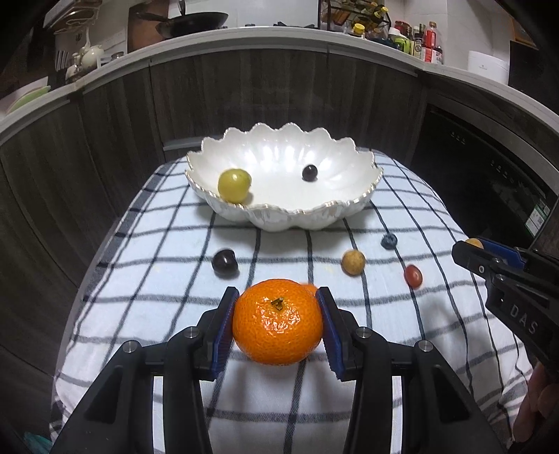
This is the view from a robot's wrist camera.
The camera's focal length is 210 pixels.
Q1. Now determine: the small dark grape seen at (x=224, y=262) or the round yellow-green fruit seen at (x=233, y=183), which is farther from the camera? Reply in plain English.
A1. That's the round yellow-green fruit.

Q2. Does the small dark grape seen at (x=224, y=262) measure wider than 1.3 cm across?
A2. yes

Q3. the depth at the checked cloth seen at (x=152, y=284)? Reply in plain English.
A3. Its depth is about 20.2 cm.

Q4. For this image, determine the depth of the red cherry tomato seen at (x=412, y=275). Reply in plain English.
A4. Its depth is about 20.4 cm.

